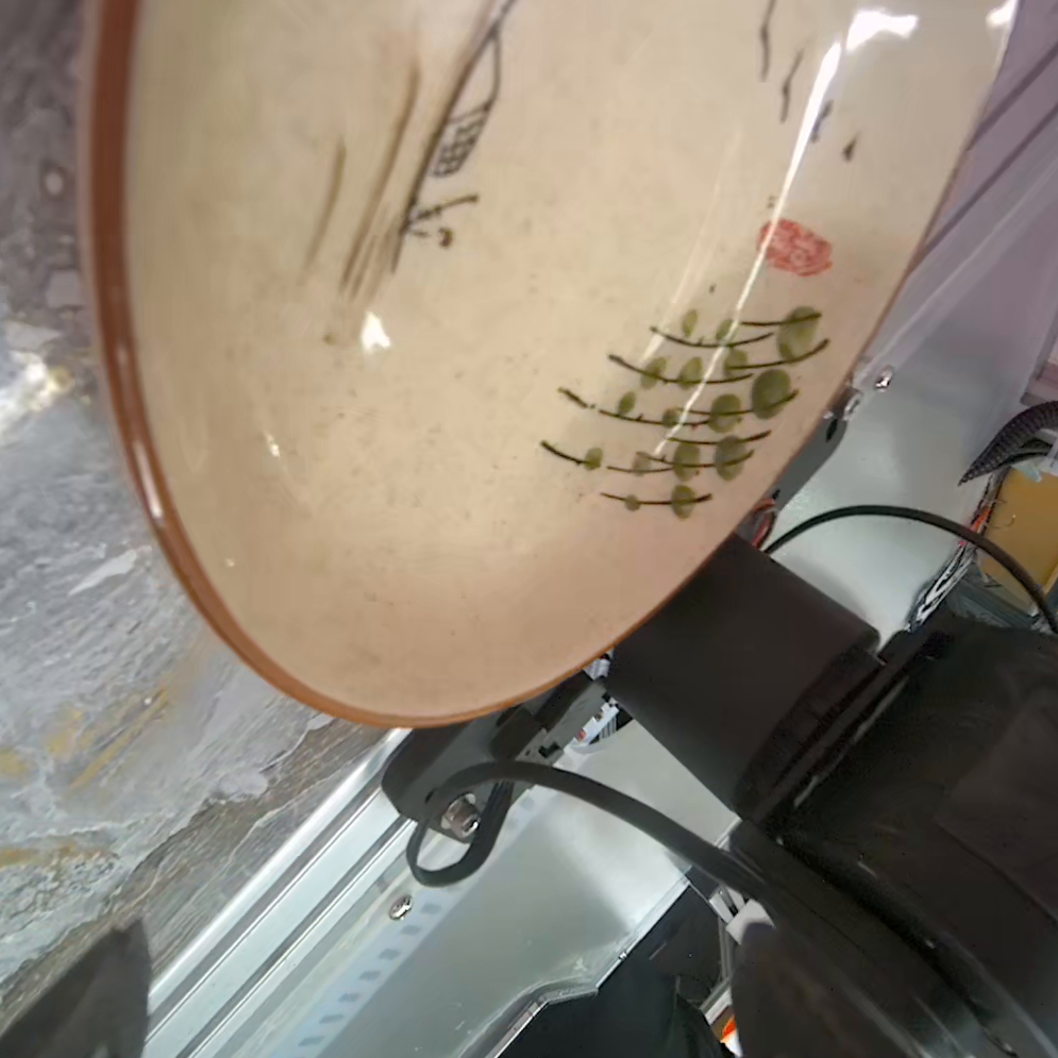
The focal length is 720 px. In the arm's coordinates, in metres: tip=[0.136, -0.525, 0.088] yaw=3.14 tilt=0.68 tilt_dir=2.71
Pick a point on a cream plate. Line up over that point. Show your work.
Cream plate: pixel (516, 197)
Going straight down, the gripper lands at: (207, 621)
Offset right in the image ≈ 0.065 m
Offset up in the image ≈ 0.062 m
Image right, in the arm's axes = (cos(yaw), sin(yaw)) = (cos(3.14), sin(3.14)) = (-1.000, 0.002)
Image up, in the arm's axes = (-sin(yaw), cos(yaw)) = (-0.002, -1.000)
Move = offset right × image right + offset up × image up = 0.065 × (-1.000, 0.002) + 0.062 × (-0.002, -1.000) = (-0.065, -0.062) m
New position = tip + move = (0.136, -0.525) + (-0.065, -0.062) = (0.071, -0.587) m
Length of the move = √((-0.065)² + (-0.062)²) = 0.090 m
Lined up to begin with (within 0.02 m)? 0.090 ≥ 0.02, so no
